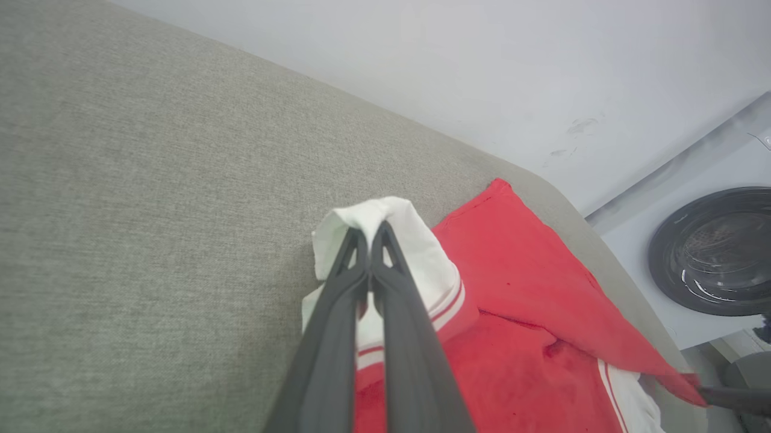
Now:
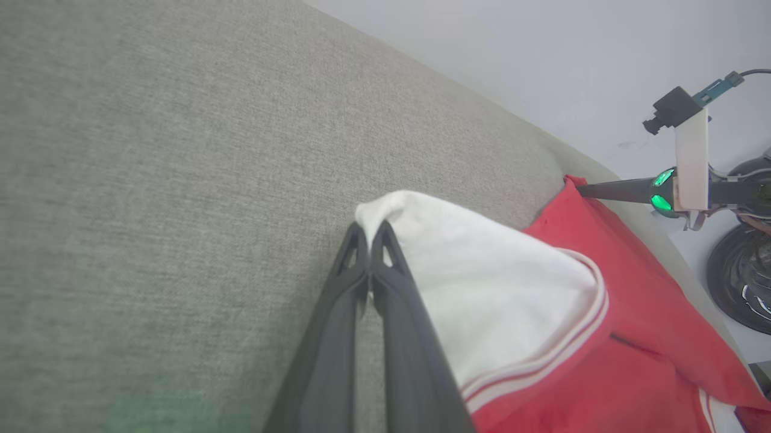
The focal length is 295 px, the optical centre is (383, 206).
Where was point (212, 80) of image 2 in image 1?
[141, 127]
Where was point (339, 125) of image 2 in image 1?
[255, 157]
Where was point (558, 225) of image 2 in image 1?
[463, 226]
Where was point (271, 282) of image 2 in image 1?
[182, 282]
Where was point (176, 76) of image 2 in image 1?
[110, 126]
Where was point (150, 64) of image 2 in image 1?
[87, 119]
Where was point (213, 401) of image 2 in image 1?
[131, 367]
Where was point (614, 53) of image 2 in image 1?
[531, 74]
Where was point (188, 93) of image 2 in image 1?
[119, 140]
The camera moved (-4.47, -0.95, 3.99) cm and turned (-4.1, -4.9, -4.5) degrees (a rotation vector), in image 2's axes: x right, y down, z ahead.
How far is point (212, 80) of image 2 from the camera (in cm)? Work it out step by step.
In image 1: (141, 127)
Lens distortion: too large to triangulate
Depth ≈ 14.7 cm
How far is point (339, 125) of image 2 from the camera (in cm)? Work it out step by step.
In image 1: (255, 157)
Lens distortion: small
Corrected for the turn = (255, 157) rotated by (4.1, 4.9, 4.5) degrees = (287, 128)
Shift in x = 287 − 339 = -52 px
Pixels from centre = 287 − 383 = -96 px
Depth = (focal length × move right − pixels from centre × move ahead) ÷ shift = (295 × (-4.47) − (-96) × 3.99) ÷ (-52) = (-1318.65 − (-383.04)) ÷ (-52) = -935.61 ÷ (-52) = 18.0 cm
